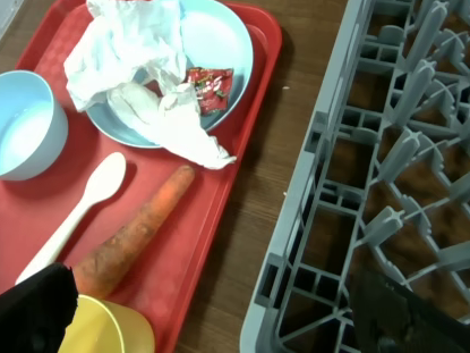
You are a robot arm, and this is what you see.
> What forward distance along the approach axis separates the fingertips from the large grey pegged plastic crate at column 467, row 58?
25.6 centimeters
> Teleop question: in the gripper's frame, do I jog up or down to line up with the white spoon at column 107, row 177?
Down
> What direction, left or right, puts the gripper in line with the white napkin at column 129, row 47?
Left
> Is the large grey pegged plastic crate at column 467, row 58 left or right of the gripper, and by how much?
22.6 centimeters to the right
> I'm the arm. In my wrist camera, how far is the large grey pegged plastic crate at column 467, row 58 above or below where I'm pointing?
0.9 centimeters up
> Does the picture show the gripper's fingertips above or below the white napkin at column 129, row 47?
Below
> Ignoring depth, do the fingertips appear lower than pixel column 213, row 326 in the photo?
No
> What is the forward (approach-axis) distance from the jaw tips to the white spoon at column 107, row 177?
23.6 centimeters
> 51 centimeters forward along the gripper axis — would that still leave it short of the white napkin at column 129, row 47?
No
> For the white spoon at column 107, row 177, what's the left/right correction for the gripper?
10.1 centimeters to the left
